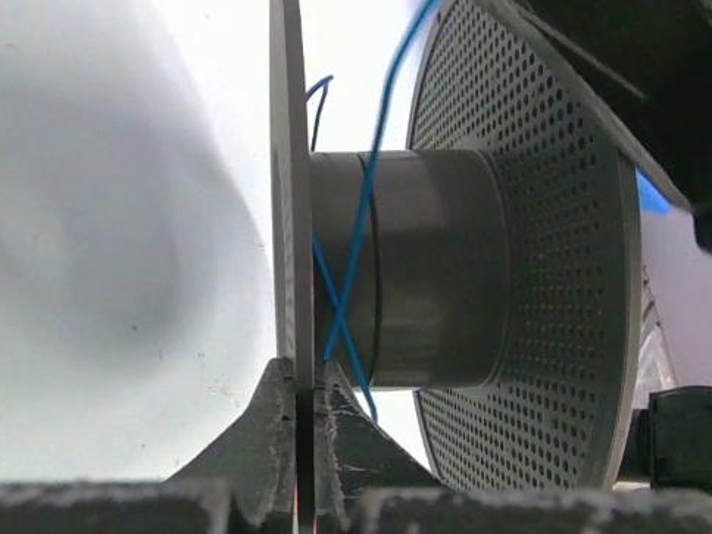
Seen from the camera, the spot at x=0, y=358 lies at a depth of 24 centimeters.
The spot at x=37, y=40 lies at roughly 27 centimeters from the camera.
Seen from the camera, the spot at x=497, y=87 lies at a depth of 19 centimeters.
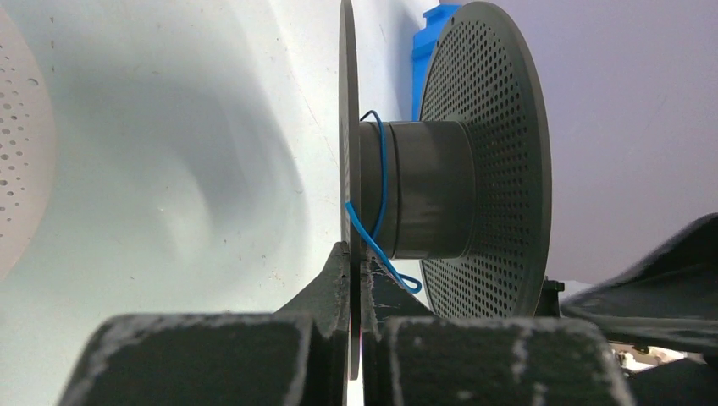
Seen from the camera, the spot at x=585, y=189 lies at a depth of 72 centimeters.
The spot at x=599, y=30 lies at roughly 62 centimeters from the camera.
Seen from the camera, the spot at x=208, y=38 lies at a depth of 29 centimeters.
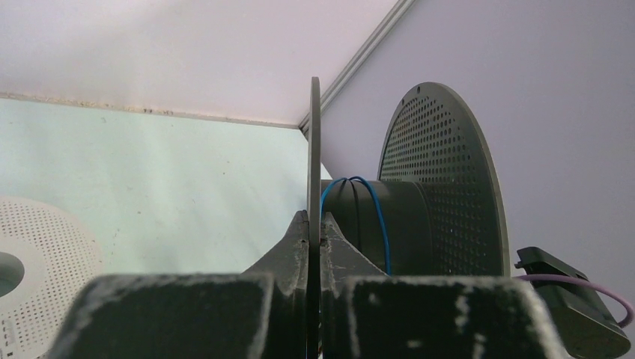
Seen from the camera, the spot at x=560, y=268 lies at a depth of 41 centimeters.
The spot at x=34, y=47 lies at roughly 51 centimeters from the camera.
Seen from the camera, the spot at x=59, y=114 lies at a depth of 57 centimeters.
